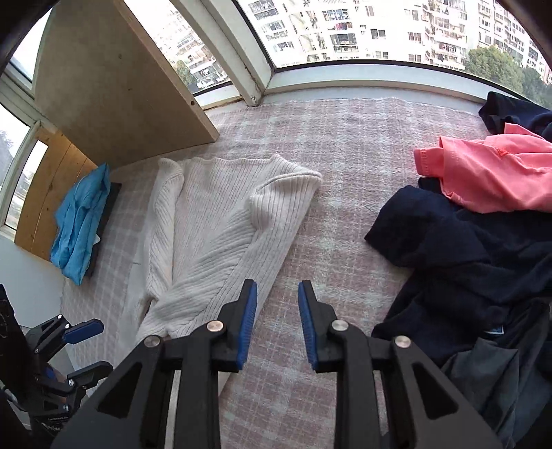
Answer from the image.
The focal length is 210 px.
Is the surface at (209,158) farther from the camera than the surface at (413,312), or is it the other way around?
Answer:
surface at (209,158)
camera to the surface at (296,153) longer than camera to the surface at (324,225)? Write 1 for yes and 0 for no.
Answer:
1
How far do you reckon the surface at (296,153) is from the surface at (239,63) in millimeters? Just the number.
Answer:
174
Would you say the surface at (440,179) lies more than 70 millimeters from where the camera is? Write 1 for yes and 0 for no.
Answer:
1
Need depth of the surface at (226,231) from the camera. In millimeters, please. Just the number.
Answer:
217
